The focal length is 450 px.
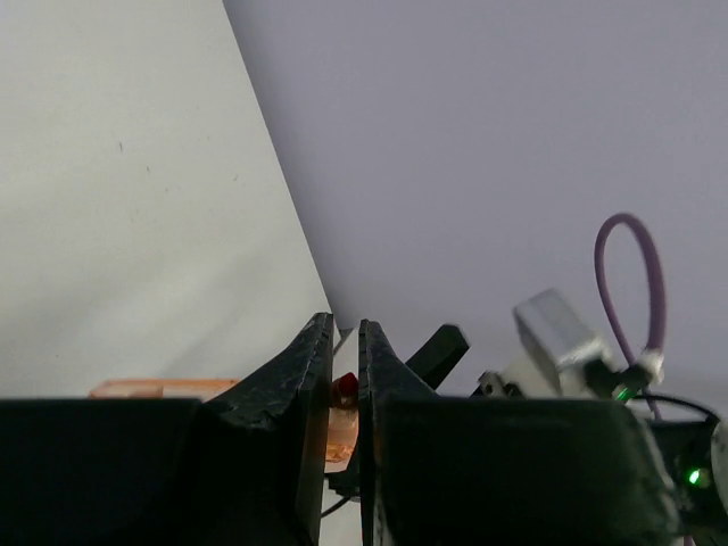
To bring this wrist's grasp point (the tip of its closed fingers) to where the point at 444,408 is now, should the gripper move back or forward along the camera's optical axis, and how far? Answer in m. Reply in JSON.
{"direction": "back", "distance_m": 0.116}

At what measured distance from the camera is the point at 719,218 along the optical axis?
1.938 feet

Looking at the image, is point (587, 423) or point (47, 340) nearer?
point (587, 423)

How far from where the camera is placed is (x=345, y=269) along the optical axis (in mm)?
830

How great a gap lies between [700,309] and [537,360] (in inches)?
22.62

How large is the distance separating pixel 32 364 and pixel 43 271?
79 mm

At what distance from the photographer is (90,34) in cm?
45.6

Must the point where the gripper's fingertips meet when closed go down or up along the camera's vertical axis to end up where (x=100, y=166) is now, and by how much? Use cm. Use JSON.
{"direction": "up", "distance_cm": 12.7}

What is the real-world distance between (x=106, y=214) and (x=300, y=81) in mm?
409

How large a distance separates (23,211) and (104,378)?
16.1 cm

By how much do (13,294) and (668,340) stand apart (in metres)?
0.815

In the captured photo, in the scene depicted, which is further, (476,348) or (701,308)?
(476,348)

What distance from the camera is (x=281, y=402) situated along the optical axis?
0.255 ft

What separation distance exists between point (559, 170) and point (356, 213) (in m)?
0.328

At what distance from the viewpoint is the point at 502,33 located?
606 millimetres

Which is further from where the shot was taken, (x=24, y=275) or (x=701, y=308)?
(x=701, y=308)

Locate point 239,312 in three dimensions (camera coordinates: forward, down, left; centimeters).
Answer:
(59.5, 4.7, 16.6)

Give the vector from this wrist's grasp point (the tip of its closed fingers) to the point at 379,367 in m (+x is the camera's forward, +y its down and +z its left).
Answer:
(-0.052, 0.003, -0.009)

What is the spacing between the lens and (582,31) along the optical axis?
0.576 metres

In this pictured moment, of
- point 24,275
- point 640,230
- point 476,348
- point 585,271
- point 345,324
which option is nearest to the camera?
point 24,275

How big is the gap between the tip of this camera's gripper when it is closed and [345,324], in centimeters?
73.6

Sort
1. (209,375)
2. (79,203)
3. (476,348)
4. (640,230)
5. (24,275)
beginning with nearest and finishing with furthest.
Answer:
(24,275) → (79,203) → (209,375) → (640,230) → (476,348)

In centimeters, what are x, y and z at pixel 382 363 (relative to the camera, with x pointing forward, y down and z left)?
(10.1, 1.9, -0.4)

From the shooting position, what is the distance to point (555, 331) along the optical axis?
0.718 feet

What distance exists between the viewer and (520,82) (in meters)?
0.622

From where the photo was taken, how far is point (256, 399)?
79mm

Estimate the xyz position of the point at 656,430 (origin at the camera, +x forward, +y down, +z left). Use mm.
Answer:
(238, 83, -158)
